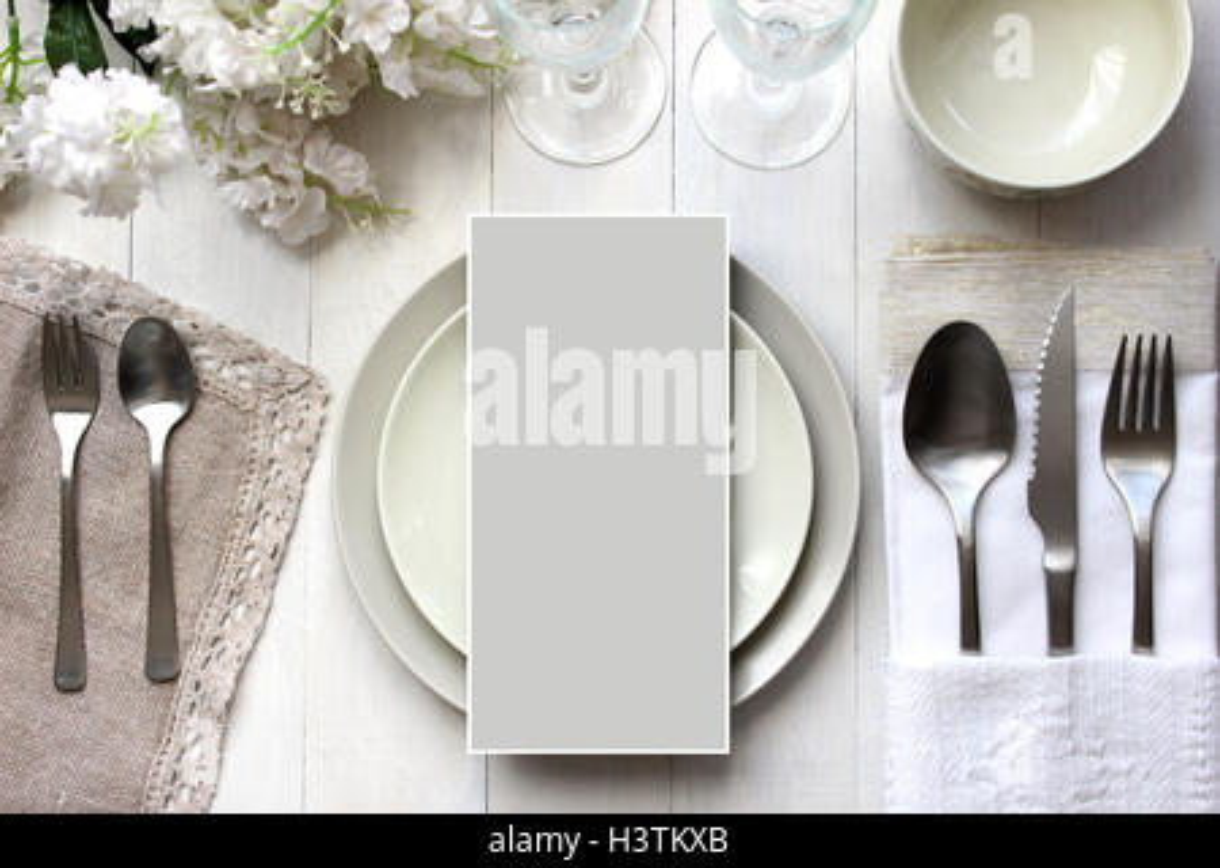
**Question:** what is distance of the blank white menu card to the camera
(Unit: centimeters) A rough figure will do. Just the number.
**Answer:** 88

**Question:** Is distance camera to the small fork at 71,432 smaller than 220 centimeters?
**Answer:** Yes

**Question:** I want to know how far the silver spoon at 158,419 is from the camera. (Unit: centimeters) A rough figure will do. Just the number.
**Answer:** 93

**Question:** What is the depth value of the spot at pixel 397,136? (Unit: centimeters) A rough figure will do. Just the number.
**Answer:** 94

